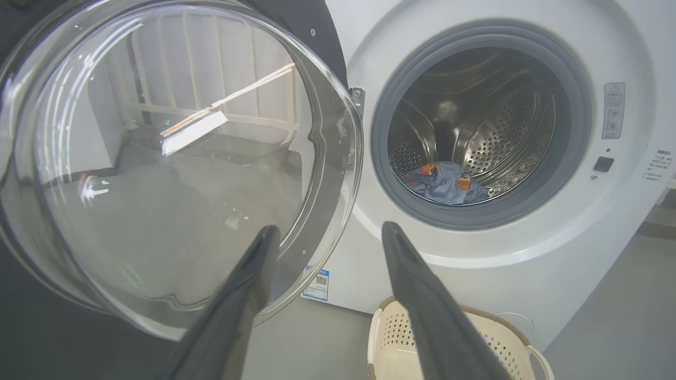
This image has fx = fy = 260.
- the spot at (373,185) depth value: 478 millimeters
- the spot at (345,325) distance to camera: 605 millimeters
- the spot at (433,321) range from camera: 63 millimeters
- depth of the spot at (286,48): 238 millimeters
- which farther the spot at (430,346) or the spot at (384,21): the spot at (384,21)
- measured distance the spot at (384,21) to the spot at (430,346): 392 millimeters
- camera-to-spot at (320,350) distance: 550 millimeters
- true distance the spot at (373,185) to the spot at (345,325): 357 millimeters
